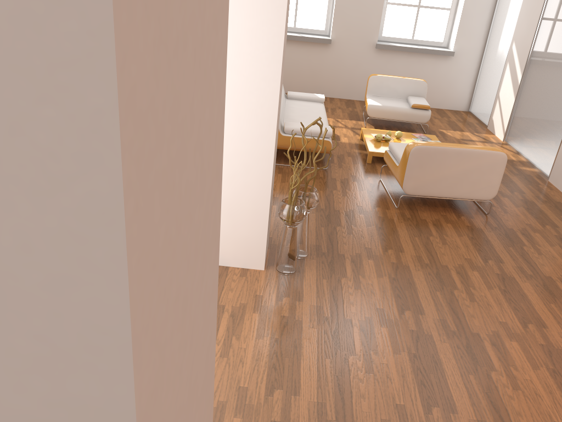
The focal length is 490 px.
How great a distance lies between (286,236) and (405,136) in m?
3.62

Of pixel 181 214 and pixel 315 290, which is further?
pixel 315 290

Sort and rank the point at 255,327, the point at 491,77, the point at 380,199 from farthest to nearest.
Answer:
1. the point at 491,77
2. the point at 380,199
3. the point at 255,327

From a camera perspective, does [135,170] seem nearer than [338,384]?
Yes

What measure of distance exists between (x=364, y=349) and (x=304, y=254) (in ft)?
3.34

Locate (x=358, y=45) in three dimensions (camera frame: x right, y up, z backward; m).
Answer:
(1.33, 2.85, -8.42)

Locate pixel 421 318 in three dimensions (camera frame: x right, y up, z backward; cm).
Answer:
(90, -69, -313)

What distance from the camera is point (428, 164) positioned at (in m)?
4.41

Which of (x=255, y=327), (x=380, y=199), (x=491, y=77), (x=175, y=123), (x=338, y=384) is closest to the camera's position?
(x=175, y=123)

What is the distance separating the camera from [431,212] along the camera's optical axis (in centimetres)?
463

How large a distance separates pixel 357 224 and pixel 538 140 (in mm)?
3348

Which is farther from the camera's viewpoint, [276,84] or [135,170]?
[276,84]

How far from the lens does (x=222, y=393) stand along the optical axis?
243 cm

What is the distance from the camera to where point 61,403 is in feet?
1.60

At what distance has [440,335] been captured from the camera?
9.82 ft

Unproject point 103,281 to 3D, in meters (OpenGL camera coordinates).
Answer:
(-0.15, -0.06, -0.42)

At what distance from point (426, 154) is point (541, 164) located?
8.24ft

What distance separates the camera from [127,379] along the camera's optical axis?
468 mm

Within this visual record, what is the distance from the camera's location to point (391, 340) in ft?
9.54

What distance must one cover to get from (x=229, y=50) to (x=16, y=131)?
263cm

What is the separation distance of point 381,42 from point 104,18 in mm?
8991

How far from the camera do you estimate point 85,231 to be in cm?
40

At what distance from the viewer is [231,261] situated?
3.46m
